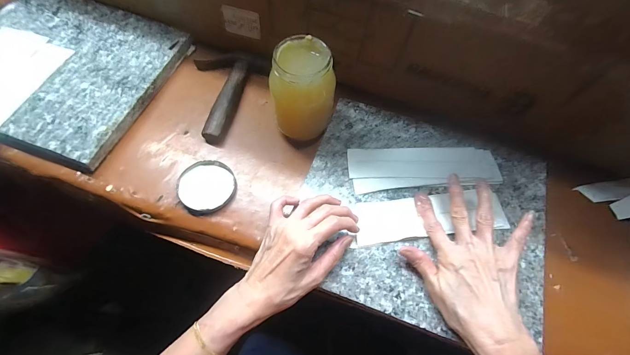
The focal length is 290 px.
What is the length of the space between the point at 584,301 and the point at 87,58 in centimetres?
72.8

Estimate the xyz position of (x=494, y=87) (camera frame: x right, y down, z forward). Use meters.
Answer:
(0.234, -0.117, 0.384)

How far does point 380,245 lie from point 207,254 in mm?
221

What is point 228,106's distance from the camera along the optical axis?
0.425 m

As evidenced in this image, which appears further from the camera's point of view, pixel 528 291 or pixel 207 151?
pixel 207 151

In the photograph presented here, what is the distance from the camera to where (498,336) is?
261 millimetres

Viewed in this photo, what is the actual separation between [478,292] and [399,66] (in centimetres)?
29.8

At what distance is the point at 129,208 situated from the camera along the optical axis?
37.9 centimetres

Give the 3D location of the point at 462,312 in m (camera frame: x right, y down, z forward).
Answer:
(0.142, 0.130, 0.283)

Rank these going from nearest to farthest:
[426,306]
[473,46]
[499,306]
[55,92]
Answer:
[499,306]
[426,306]
[473,46]
[55,92]

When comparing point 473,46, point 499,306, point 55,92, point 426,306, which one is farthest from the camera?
point 55,92

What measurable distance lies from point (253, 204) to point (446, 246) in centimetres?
23.5

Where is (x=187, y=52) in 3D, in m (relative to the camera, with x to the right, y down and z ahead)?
(-0.207, -0.203, 0.476)

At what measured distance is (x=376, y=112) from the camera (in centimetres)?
43.0

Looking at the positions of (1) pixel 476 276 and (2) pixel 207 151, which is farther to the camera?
(2) pixel 207 151

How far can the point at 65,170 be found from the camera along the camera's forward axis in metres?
0.375

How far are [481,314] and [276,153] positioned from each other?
0.302 meters

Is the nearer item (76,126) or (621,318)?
(621,318)

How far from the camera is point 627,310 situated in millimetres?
336

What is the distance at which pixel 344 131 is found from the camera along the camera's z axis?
0.416 meters

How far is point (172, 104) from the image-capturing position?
0.443 meters

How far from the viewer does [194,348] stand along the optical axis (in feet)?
0.912

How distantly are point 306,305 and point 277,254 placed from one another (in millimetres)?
237
